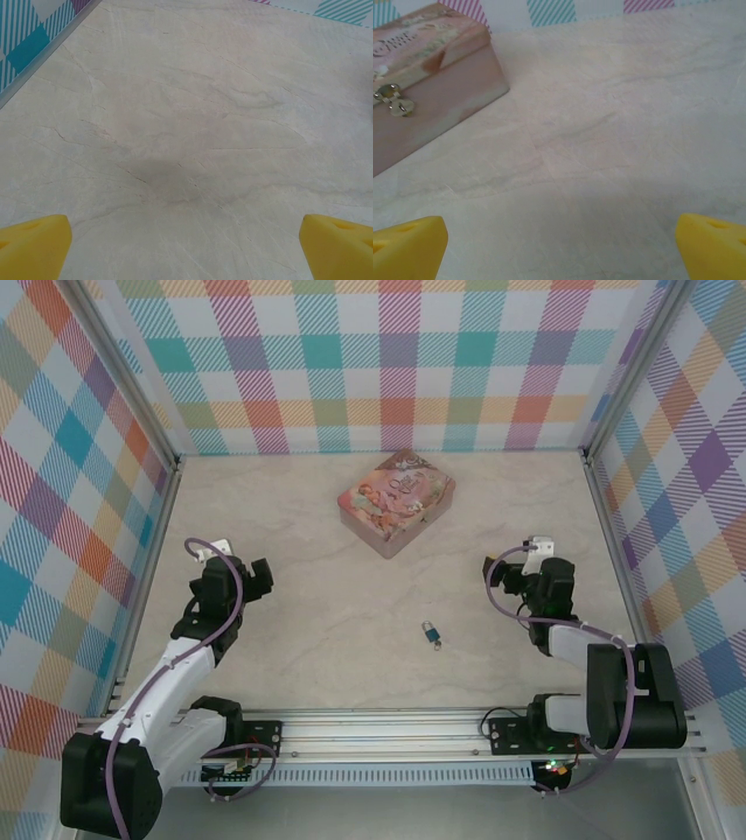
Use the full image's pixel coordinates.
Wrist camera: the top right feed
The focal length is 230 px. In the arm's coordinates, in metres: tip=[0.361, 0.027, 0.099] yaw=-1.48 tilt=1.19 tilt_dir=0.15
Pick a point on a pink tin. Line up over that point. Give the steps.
Pink tin: pixel (425, 87)
Spot straight below the gripper: (580, 274)
Offset right in the image ≈ -0.145 m
Offset up in the image ≈ 0.165 m
Image right, in the arm's axes = (cos(yaw), sin(yaw)) = (cos(-1.48), sin(-1.48)) = (0.091, -0.996)
Image up, in the arm's axes = (-sin(yaw), cos(yaw)) = (0.996, 0.091)
Move = offset right · image right + offset up · image up = -0.145 · (0.091, -0.996) + 0.165 · (0.996, 0.091) = (0.151, 0.159) m
Target = tip + move = (0.361, 0.027) + (0.151, 0.159) = (0.512, 0.186) m
Length of the move = √(0.151² + 0.159²) = 0.219 m
Already lined up (within 0.02 m)? 0.219 ≥ 0.02, so no
